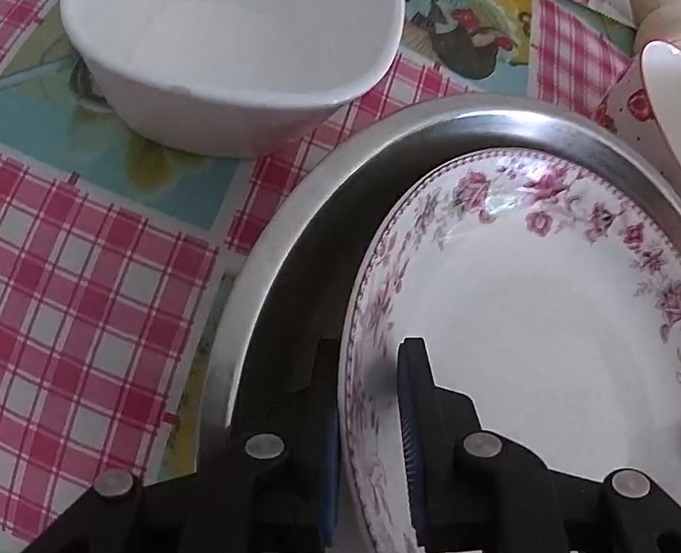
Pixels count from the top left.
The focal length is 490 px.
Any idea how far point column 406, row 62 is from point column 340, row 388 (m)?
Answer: approximately 0.174 metres
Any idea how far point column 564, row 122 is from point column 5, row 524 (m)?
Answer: approximately 0.242 metres
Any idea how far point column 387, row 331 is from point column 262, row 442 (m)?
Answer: approximately 0.058 metres
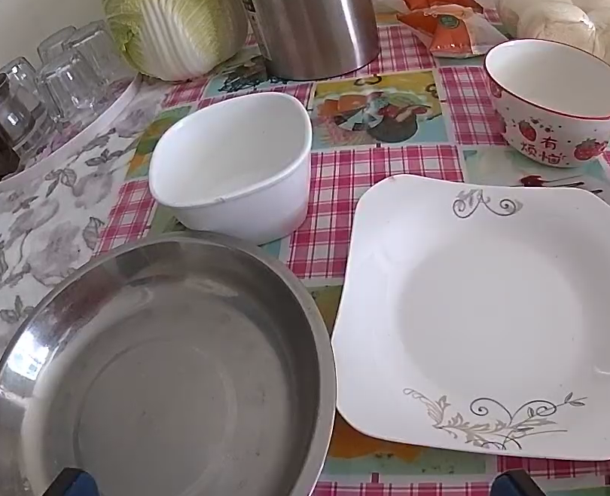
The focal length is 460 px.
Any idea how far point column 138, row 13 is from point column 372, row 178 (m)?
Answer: approximately 0.297 metres
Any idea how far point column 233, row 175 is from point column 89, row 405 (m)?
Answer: approximately 0.203 metres
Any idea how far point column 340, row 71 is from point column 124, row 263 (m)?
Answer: approximately 0.285 metres
